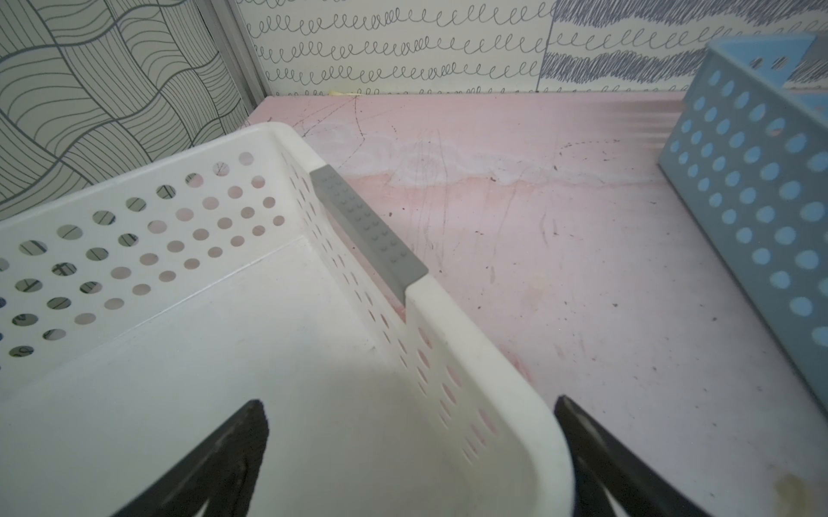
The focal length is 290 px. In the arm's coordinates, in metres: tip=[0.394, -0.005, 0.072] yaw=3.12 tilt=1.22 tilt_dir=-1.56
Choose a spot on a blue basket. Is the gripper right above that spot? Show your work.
Blue basket: at (743, 160)
Where the gripper would land: (417, 452)
Error right in the image ≈ 0.196 m
Error up in the image ≈ 0.124 m
Image right, in the arm's axes = (cos(yaw), sin(yaw)) = (cos(3.12), sin(3.12)) = (-1.000, 0.022)
Image up, in the arm's axes = (-sin(yaw), cos(yaw)) = (-0.022, -1.000)
Move = error right * image right + error up * image up = 0.196 * (-1.000, 0.022) + 0.124 * (-0.022, -1.000) = (-0.199, -0.120) m
Goal = tip + move = (0.394, -0.005) + (-0.199, -0.120) = (0.195, -0.125) m
Distance to move = sqrt((-0.199)^2 + (-0.120)^2) = 0.232 m
Lined up (within 0.02 m)? 0.232 >= 0.02, so no
